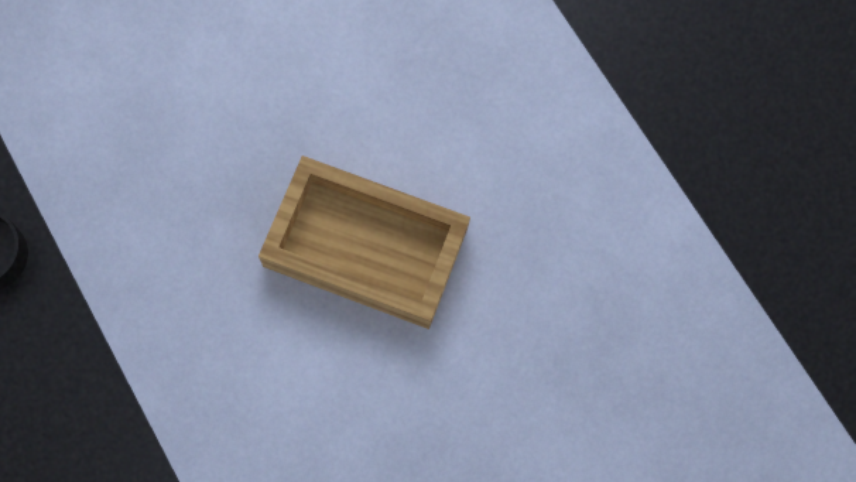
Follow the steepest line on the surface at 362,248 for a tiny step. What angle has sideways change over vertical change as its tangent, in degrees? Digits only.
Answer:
90
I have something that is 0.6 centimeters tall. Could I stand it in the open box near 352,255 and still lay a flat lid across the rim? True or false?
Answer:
true
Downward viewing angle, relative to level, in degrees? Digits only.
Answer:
73
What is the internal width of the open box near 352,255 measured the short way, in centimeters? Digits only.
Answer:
3.5
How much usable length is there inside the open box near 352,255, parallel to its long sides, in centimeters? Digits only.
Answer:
6.3
